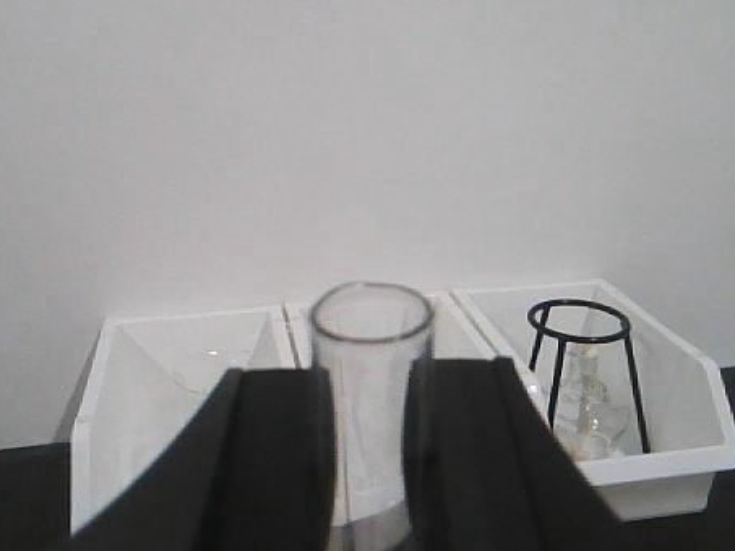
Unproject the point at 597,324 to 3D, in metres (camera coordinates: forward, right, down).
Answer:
(0.686, 0.195, 0.042)

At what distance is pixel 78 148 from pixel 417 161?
0.29 metres

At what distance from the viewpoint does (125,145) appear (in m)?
0.66

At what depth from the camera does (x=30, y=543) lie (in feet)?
2.00

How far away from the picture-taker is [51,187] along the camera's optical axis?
0.66 metres

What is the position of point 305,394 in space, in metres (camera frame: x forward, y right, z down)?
(0.109, -0.008, 0.016)

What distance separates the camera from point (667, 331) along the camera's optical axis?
2.232 ft

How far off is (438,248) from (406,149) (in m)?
0.10

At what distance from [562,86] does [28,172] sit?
46.7 centimetres

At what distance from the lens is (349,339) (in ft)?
0.37

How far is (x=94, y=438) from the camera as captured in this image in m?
0.55

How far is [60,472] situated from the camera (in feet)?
2.27

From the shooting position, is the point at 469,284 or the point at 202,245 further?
the point at 469,284

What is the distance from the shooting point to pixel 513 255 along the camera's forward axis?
30.37 inches

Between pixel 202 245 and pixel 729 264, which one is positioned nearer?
pixel 202 245

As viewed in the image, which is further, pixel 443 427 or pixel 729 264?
pixel 729 264

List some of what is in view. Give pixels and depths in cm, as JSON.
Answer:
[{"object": "tube", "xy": [370, 337], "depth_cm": 11.4}]

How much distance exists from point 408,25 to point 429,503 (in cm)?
62.8
